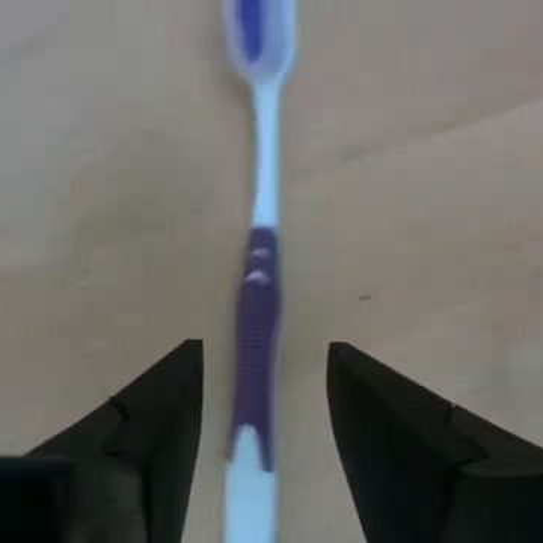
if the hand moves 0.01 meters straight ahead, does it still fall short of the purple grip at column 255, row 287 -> yes
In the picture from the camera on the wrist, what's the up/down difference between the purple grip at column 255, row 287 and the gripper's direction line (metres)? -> Estimate: 0.009 meters up.
